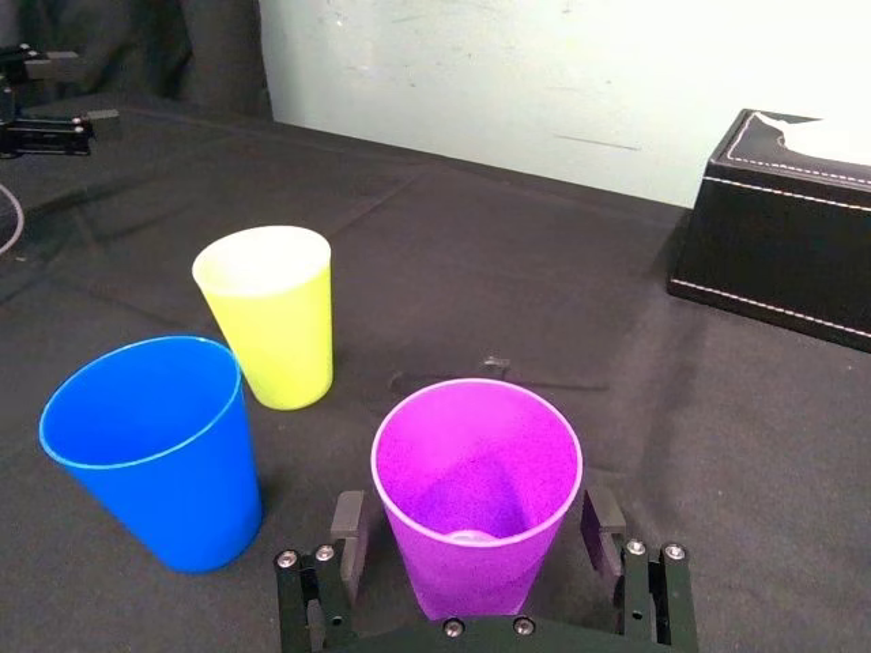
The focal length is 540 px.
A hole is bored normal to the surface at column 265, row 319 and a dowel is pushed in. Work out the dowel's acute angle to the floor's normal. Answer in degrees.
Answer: 83 degrees
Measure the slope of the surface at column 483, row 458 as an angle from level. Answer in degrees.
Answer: 85 degrees
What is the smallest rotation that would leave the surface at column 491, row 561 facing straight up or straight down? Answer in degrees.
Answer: 84 degrees
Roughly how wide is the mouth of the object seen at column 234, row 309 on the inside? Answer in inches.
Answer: 2.3in
